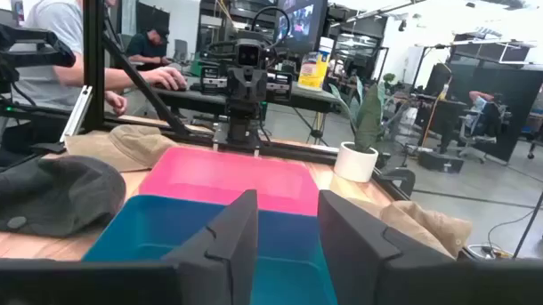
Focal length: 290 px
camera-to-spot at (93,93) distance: 68 cm
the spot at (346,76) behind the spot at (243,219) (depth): 488 cm
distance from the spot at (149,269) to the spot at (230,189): 51 cm
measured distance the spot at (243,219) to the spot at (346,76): 522 cm
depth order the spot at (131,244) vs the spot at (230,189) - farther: The spot at (230,189)
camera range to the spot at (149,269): 3 cm
